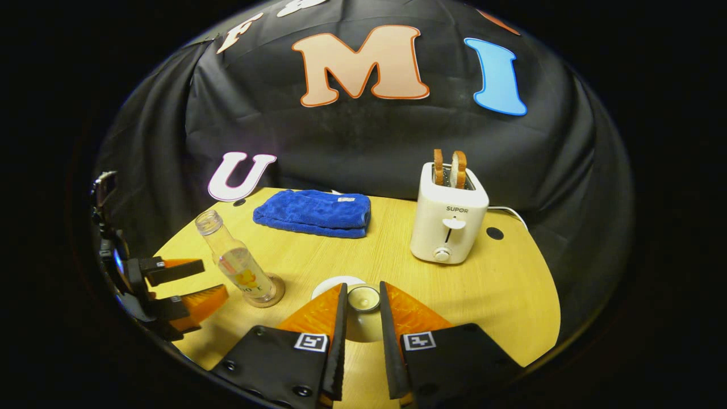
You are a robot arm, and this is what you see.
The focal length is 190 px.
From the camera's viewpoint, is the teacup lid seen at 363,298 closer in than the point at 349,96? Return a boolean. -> True
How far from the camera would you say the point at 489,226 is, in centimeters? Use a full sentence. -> The point at 489,226 appears at a camera distance of 43.9 cm.
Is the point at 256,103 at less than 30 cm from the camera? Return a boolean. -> False
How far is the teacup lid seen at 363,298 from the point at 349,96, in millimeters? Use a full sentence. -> The real-world distance between the teacup lid seen at 363,298 and the point at 349,96 is approximately 557 mm.
